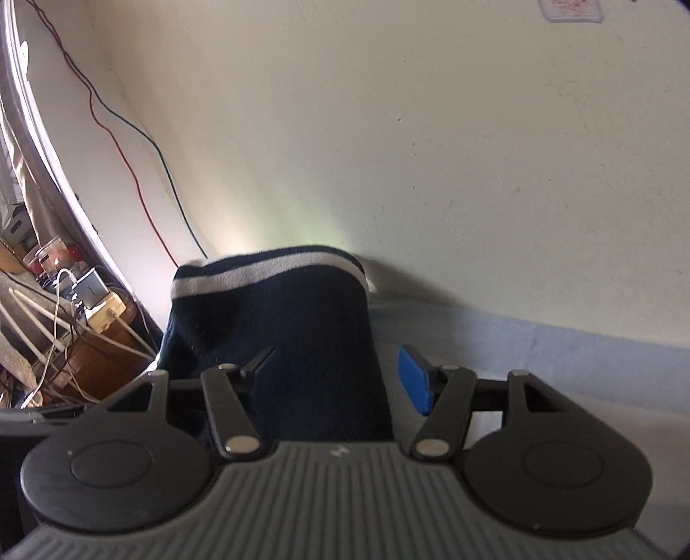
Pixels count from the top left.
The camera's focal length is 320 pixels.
(1) Please tell me the depth of the spot at 443,278 as seen from the camera.
Solution: 253 millimetres
(2) Please tell me the depth of the spot at 239,55 as seen from the camera.
Solution: 242 millimetres
(3) Please tell me the depth of the spot at 330,203 as seen from the camera.
Solution: 287 millimetres
(4) Please tell me the depth of the spot at 371,166 as seen from the camera.
Solution: 237 millimetres
(5) Please tell me the depth of the spot at 384,102 as seen from the camera.
Solution: 197 millimetres
(6) Please tell me the depth of the spot at 457,282 as seen from the camera.
Solution: 246 millimetres
